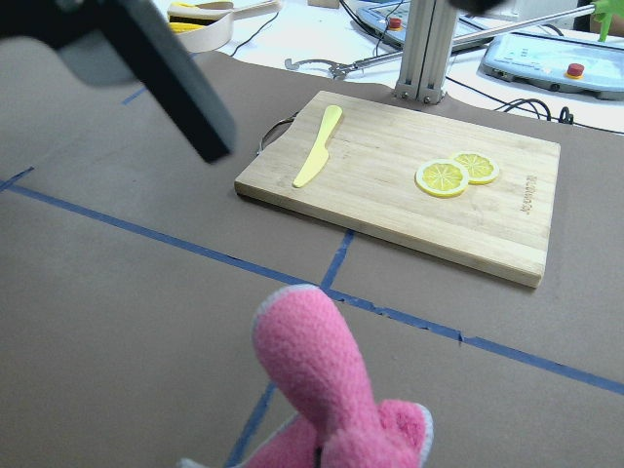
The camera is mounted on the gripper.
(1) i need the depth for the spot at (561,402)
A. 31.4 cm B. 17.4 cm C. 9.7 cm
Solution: A.
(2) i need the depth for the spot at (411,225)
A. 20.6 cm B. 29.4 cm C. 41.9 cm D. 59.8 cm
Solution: C.
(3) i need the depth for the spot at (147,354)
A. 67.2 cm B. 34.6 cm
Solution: B.
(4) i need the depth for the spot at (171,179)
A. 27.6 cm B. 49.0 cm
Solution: B.
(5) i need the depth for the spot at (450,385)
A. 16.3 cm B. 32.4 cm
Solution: B.
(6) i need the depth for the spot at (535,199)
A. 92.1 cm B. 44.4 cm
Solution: B.
